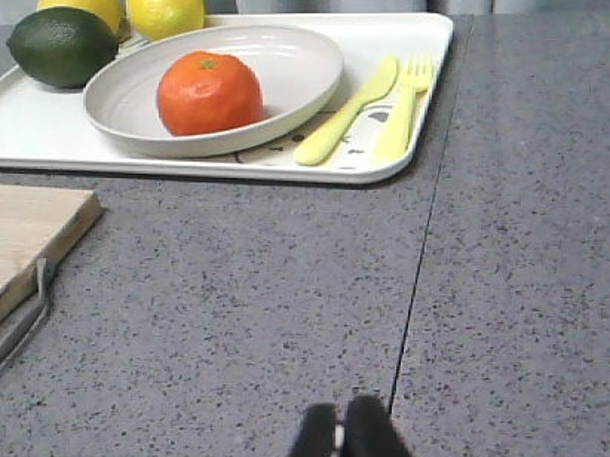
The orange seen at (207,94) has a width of 6.8 cm.
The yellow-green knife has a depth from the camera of 49.5 cm.
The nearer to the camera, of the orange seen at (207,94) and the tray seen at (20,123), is the orange.
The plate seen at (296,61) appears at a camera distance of 61.3 cm.
